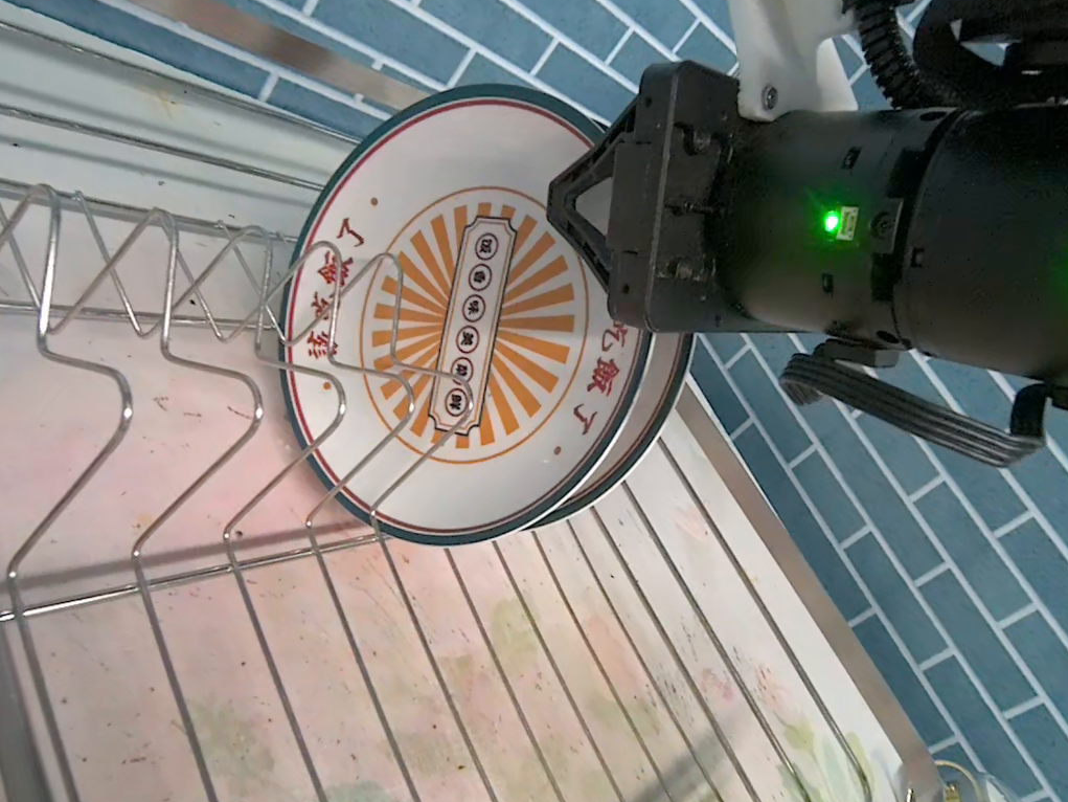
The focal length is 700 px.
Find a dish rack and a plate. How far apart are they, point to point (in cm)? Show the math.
Dish rack: pixel (569, 755), depth ≈ 32.9 cm
Plate: pixel (500, 393), depth ≈ 30.1 cm
Gap in the image plane ≈ 15.8 cm
Depth gap = 32.9 - 30.1 = 2.8 cm
Straight-line distance = √(gap in the image plane² + depth gap²) = √(15.8² + 2.8²) = 16.0 cm
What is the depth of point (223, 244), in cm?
36.6
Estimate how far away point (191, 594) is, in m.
0.26
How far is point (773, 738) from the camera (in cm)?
40.8
